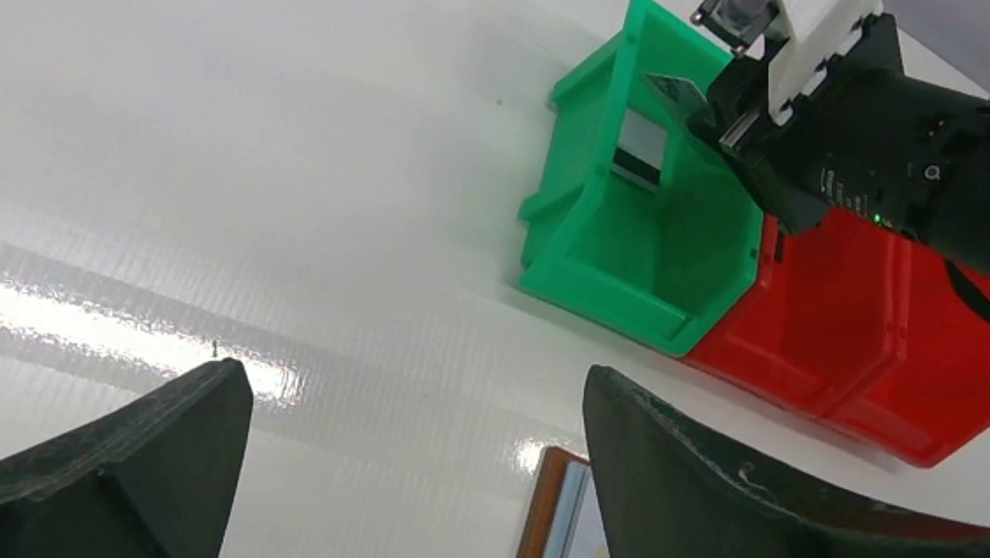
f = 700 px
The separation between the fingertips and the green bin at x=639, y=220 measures 35.6 cm.
